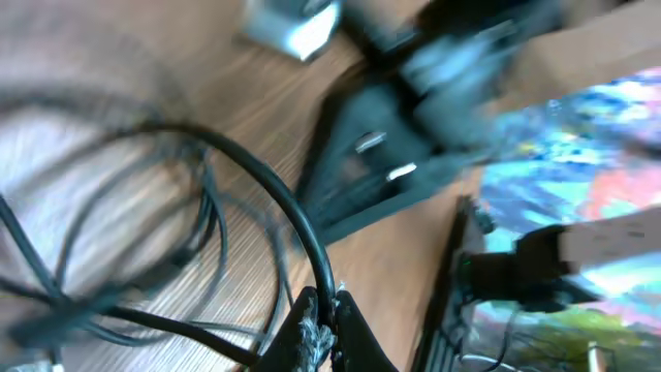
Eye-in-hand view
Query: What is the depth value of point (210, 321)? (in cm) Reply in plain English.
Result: The distance from the camera to point (210, 321) is 23.5 cm.
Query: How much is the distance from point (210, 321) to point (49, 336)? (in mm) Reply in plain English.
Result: A straight line from point (210, 321) to point (49, 336) would be 89 mm long.
